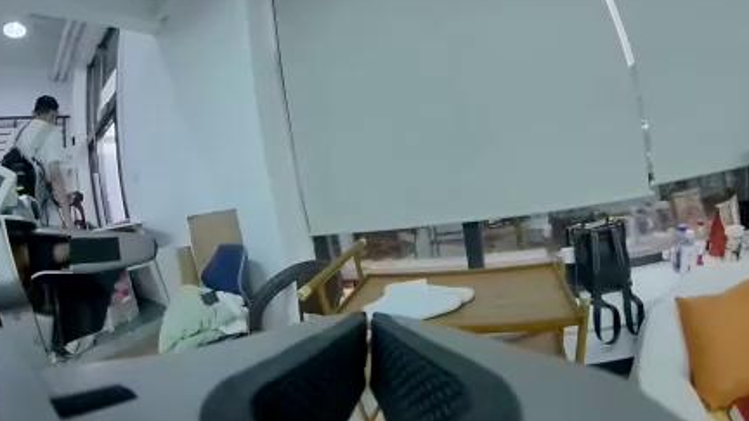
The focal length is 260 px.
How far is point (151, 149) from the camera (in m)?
1.989
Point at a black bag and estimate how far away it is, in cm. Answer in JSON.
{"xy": [599, 259], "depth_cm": 83.4}
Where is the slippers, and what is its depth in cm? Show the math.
Pixel: (422, 300)
Opposite edges: (378, 299), (472, 299)
Size in pixels = 472 - 378 = 94 px
Physical size ≈ 26.8 cm
Distance = focal length · physical size / size in pixels = 260 · 26.8 / 94 = 74.1 cm
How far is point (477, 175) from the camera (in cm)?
112.3
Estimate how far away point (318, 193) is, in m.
1.484
